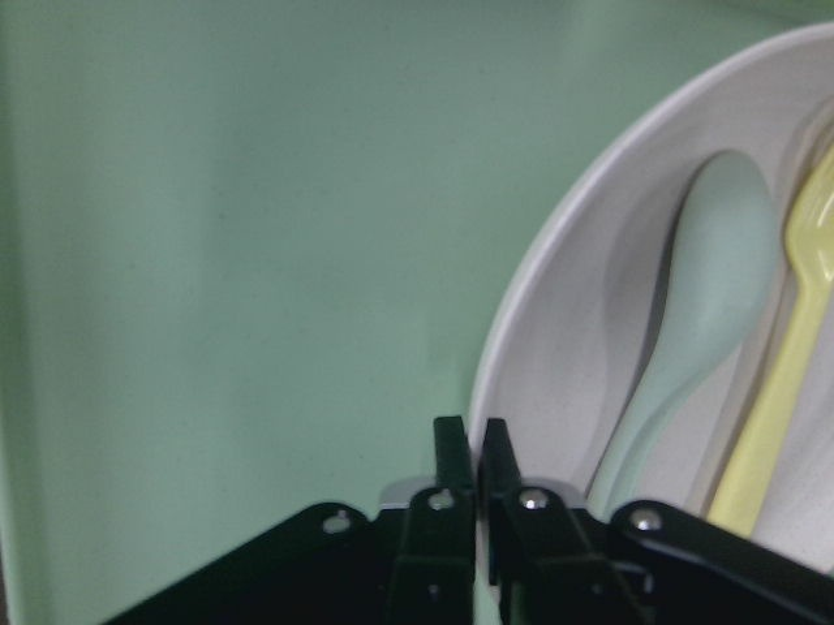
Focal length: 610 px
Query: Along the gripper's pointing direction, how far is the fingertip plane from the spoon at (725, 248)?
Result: About 2.1cm, forward only.
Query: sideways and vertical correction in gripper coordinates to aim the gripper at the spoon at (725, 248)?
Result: The gripper should go 7.0cm right and 5.3cm up.
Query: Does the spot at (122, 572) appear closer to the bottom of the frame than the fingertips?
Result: Yes.
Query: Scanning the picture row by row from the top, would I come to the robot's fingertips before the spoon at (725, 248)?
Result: No.
